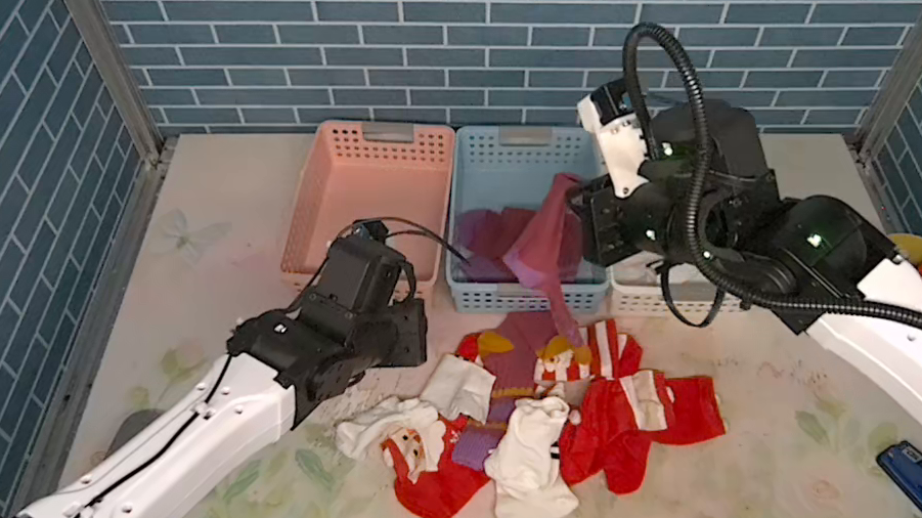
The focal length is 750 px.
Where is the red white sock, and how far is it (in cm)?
(616, 425), 89.4 cm
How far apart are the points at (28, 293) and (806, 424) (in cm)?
98.3
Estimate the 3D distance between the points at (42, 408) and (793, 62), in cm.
116.7
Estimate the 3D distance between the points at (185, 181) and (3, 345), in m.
0.374
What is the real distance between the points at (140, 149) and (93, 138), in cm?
13.0
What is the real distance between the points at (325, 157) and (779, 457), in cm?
76.3
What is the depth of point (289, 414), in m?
0.553
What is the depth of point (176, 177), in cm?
120.2
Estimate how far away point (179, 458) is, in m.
0.486
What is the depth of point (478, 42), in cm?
111.8
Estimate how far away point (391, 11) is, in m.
1.077
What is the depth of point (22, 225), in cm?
92.3
